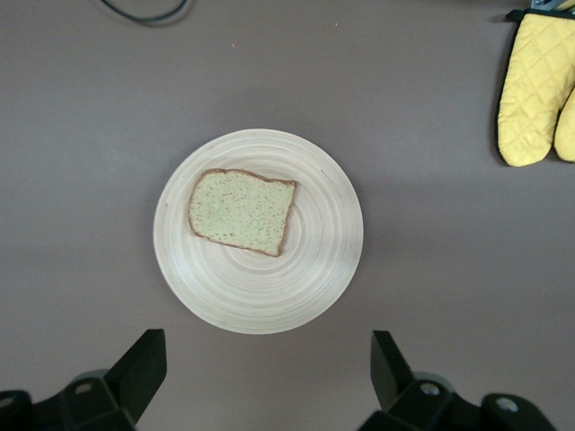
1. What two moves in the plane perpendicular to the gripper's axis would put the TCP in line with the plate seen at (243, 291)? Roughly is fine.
To line the gripper up with the plate seen at (243, 291) in its own frame, it should move 2 inches to the left and 3 inches down.
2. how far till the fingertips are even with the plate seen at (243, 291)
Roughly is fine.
For the fingertips to be even with the plate seen at (243, 291), the arm must advance 14 inches.
